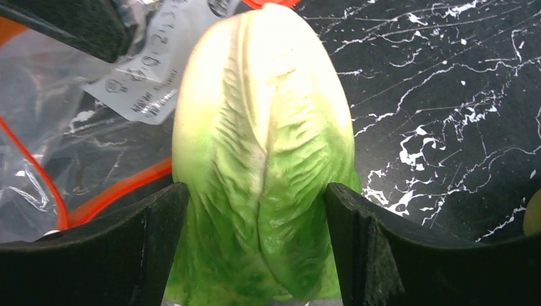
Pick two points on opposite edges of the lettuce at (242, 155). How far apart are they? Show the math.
True size ≈ 9.4 cm
Edge pixels: (172, 152), (353, 162)
Size in the image = sqrt((353 - 172)^2 + (162 - 152)^2) = 181 px
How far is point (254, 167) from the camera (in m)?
0.132
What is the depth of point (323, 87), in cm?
13.7
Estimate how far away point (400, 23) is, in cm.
27.9
